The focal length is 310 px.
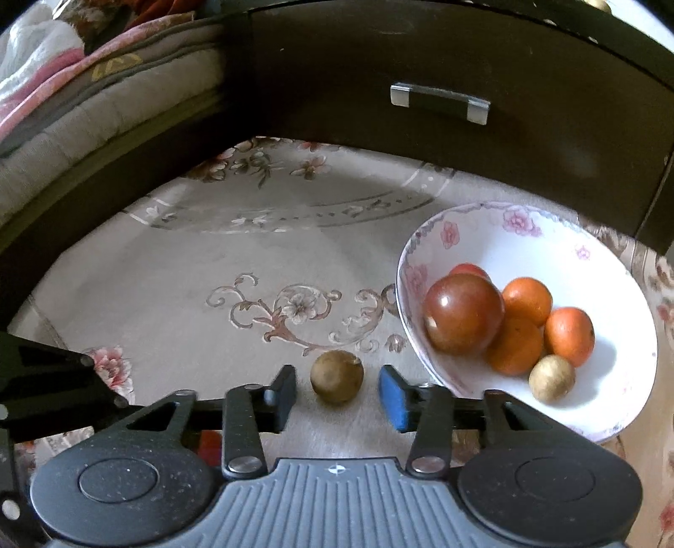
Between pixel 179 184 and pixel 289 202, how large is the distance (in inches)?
5.85

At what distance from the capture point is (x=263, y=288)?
21.6 cm

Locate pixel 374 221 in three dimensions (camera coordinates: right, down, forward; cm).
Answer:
(3.0, -6.4, 25.6)

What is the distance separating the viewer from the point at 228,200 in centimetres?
29.2

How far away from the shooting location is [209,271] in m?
0.229

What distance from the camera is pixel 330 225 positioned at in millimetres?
255

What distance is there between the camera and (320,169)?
1.019 ft

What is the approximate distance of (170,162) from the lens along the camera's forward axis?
1.041ft

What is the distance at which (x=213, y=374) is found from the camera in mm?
175

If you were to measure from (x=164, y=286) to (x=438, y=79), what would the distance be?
0.971ft

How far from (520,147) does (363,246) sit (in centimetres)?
17.6

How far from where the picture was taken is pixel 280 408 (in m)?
0.103

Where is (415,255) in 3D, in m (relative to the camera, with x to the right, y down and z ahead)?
(0.047, -0.026, 0.187)

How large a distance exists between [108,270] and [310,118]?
0.269 m

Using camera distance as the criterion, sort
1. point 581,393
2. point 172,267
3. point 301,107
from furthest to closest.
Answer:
point 301,107, point 172,267, point 581,393

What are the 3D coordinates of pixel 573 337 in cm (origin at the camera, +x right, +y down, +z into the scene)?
(12.6, 2.1, 13.2)

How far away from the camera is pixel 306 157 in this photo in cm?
32.4

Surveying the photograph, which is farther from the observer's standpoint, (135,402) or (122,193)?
(122,193)

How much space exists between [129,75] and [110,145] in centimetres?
8.5

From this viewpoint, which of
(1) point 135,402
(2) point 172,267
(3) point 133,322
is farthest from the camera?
(2) point 172,267

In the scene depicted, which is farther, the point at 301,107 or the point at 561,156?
the point at 301,107

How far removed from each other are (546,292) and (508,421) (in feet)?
0.369

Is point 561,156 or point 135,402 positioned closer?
point 135,402
